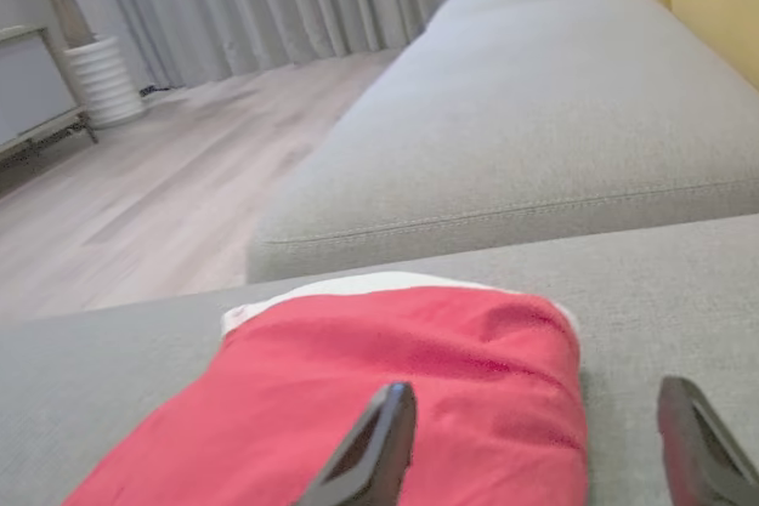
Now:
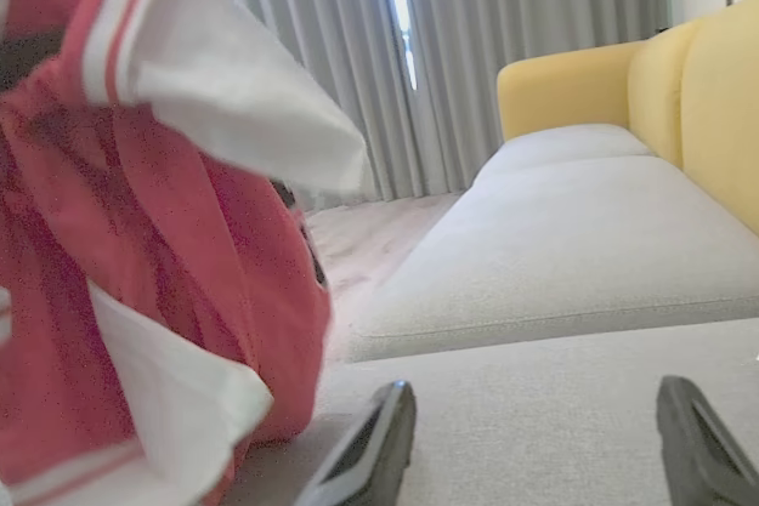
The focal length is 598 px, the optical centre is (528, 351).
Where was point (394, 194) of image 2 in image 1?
[346, 48]
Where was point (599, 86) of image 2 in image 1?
out of view
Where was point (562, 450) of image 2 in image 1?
hidden
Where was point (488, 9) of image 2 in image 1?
out of view
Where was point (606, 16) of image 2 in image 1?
out of view
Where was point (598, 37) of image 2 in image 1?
out of view
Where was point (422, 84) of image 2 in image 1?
out of view
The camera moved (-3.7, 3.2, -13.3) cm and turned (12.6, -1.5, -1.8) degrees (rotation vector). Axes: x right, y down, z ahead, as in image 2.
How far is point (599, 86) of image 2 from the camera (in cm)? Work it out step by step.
Same point in image 1: out of view, so can't triangulate
Depth by eye ~ 266.7 cm
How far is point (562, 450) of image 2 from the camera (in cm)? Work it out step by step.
Same point in image 1: hidden, so can't triangulate
Depth by eye ~ 33.3 cm
